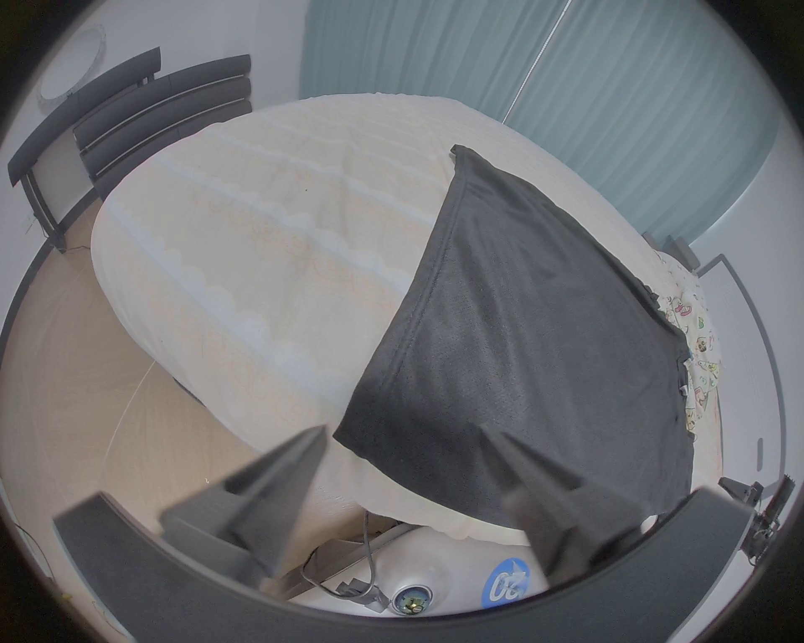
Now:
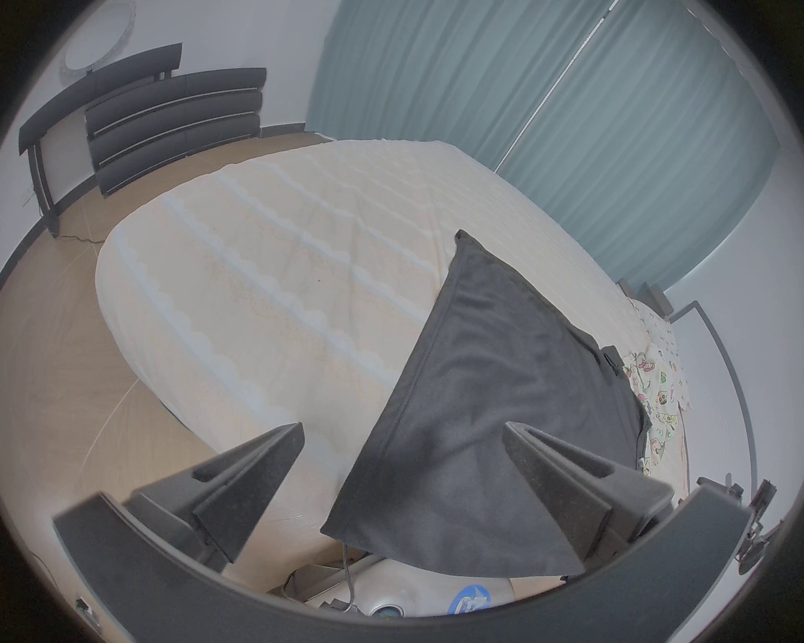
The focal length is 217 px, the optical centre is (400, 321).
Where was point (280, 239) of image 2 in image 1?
[266, 164]
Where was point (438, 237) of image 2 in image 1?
[443, 158]
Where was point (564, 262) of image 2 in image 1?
[585, 202]
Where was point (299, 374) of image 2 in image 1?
[275, 274]
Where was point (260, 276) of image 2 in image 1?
[241, 193]
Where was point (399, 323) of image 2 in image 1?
[402, 225]
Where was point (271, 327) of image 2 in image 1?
[248, 233]
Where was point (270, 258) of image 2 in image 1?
[253, 178]
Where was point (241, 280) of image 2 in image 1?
[221, 199]
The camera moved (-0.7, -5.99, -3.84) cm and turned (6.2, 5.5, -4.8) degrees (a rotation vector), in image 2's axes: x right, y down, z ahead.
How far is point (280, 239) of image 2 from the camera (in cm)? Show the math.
Match in image 1: (266, 164)
Lens distortion: too large to triangulate
Depth by eye ~ 20.2 cm
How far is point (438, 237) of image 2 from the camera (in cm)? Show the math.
Match in image 1: (443, 158)
Lens distortion: too large to triangulate
Depth by eye ~ 31.6 cm
